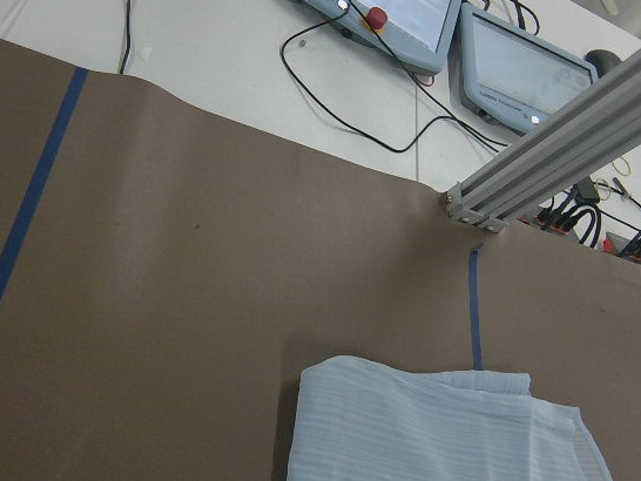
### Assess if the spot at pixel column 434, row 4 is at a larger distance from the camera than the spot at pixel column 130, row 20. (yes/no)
Yes.

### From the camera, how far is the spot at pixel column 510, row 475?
47.1 cm.

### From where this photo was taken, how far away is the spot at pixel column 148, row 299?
39.8 cm.

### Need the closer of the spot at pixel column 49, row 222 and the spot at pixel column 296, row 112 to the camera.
The spot at pixel column 49, row 222.

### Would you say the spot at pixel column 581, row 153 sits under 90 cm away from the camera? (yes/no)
Yes.

